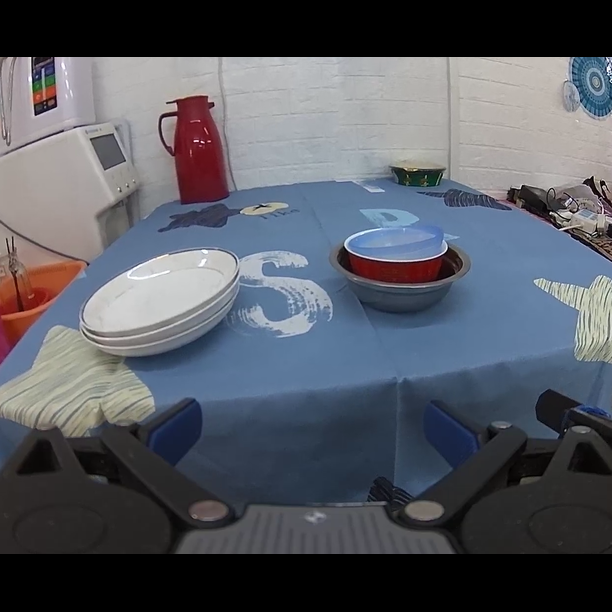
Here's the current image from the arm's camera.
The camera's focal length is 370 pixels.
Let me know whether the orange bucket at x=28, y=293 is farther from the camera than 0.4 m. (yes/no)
yes
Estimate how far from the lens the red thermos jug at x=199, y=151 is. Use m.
0.867
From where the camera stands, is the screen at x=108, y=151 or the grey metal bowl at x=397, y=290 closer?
grey metal bowl
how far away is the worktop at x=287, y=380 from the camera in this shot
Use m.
0.283
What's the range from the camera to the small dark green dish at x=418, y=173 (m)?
0.894
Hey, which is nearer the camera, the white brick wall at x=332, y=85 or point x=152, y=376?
point x=152, y=376
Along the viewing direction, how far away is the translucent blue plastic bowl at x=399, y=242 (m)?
0.377
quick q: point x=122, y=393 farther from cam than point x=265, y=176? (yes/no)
no
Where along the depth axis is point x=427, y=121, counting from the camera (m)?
0.972
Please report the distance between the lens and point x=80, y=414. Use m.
0.261
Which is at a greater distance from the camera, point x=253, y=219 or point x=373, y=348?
point x=253, y=219
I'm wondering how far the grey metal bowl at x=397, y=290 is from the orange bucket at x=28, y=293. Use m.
0.868
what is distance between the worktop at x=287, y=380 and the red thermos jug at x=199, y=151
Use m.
0.786
